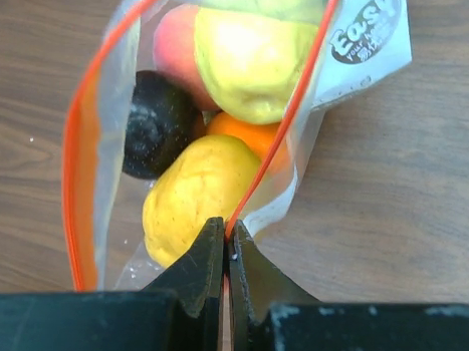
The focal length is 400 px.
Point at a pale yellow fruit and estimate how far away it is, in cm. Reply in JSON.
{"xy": [252, 55], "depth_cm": 18.0}
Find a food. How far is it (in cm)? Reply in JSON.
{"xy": [165, 118], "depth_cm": 22.0}
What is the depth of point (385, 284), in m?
0.323
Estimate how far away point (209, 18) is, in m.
0.190
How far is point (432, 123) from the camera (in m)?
0.304
